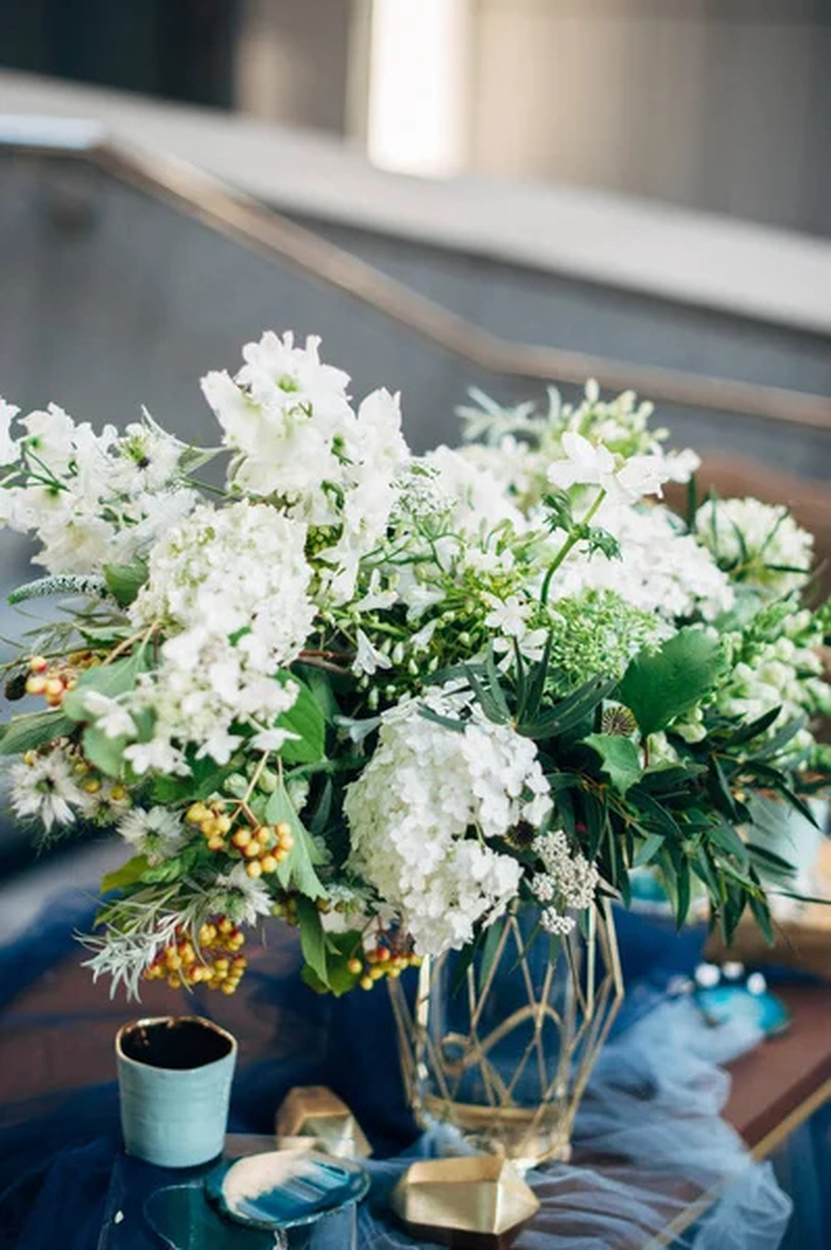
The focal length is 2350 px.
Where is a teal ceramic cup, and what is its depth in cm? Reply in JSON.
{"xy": [175, 1088], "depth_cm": 146.7}
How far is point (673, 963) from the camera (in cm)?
193.0
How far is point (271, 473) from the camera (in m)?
1.352
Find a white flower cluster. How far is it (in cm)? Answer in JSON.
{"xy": [313, 448], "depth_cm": 134.2}
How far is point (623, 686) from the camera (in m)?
1.421
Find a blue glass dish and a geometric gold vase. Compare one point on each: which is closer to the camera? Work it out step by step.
Blue glass dish: pixel (284, 1188), depth: about 145.3 cm
Geometric gold vase: pixel (511, 1034), depth: about 161.7 cm
Comparison: 145.3 < 161.7
Closer to the camera: blue glass dish
